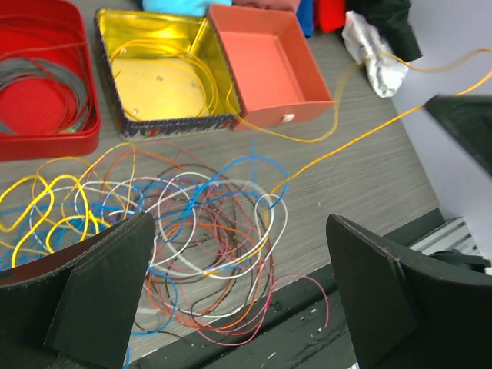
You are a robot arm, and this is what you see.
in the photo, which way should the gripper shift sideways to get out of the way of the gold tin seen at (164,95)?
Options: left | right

right

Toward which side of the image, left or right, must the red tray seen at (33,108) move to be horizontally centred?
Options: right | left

right

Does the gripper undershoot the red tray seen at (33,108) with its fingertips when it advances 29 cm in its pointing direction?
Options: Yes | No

No

